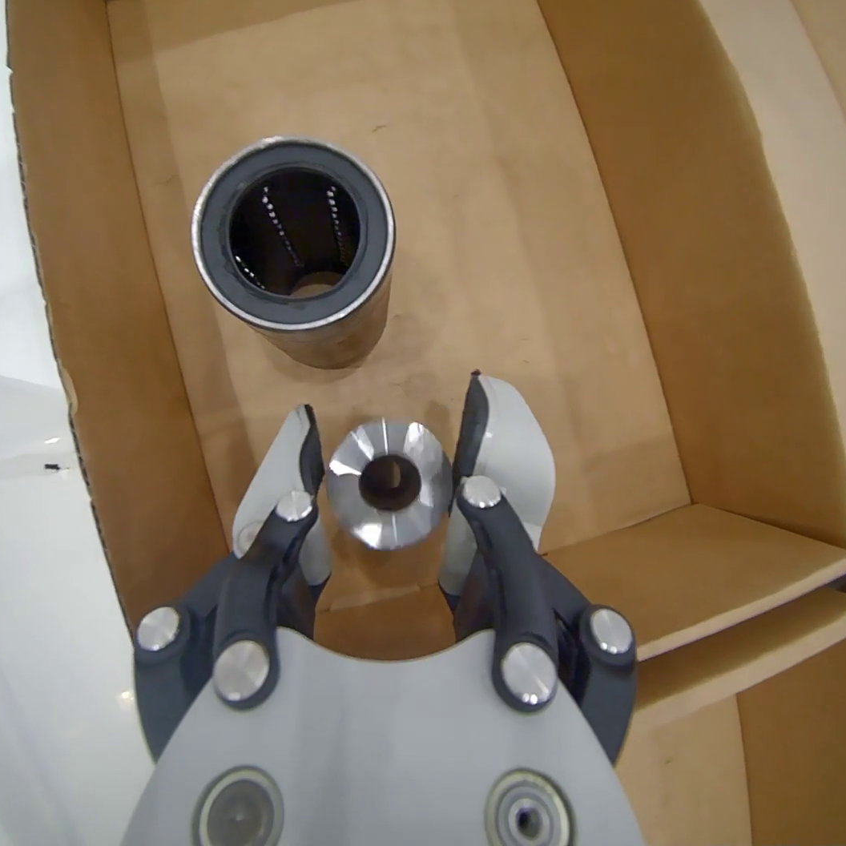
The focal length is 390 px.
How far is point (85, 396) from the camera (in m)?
0.103
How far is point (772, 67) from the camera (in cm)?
11.5
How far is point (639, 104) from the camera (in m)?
0.137
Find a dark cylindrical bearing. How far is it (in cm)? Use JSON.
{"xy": [292, 224], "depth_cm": 11.9}
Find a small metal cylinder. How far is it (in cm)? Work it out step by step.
Location: (388, 480)
Edges: (389, 420), (389, 549)
Apparent span = 549 - 420 = 129 px
Physical span ≈ 3.6 cm
Distance = focal length × physical span / apparent span = 390 × 3.6 / 129 = 10.9 cm
